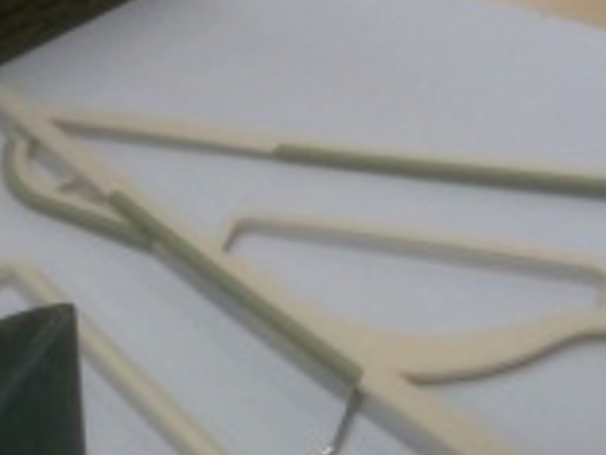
**The surface at (604, 266) or the surface at (398, 106), which one's closer?**
The surface at (604, 266).

**Depth comparison between the surface at (417, 414) and the surface at (44, 126): which is farther?**
The surface at (44, 126).

**Please report the distance between the lens and the surface at (437, 36).**
46.5 centimetres.

**What is the direct line distance between the surface at (44, 126) and the surface at (437, 36)?**
21.0 centimetres.

**what is distance of the surface at (145, 274) to the camera**
33.2 centimetres.

